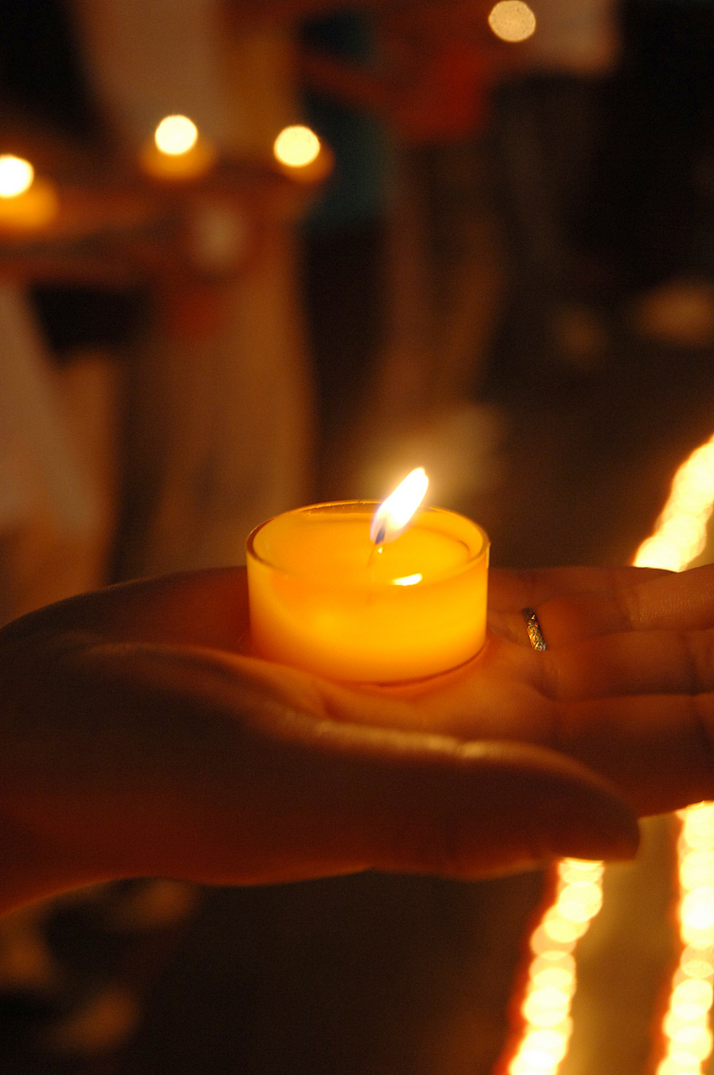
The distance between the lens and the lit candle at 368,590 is twenty-one centimetres.
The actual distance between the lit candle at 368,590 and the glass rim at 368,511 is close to four centimetres.
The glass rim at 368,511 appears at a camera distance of twenty-five centimetres.
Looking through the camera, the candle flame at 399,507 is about twenty-three centimetres away.
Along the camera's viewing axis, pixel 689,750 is nineteen centimetres out.
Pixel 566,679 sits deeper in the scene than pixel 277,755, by four centimetres.
